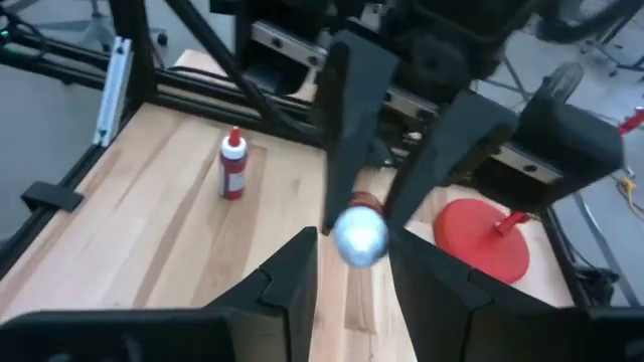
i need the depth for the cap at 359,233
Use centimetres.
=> It's 10.5 centimetres away.
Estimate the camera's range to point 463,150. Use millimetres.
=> Estimated at 136 millimetres.
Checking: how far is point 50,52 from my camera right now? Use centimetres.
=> Around 52.9 centimetres.
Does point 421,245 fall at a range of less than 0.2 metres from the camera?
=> Yep.
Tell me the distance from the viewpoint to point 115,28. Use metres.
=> Roughly 0.445 metres.
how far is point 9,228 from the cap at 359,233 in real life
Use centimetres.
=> roughly 45.6 centimetres
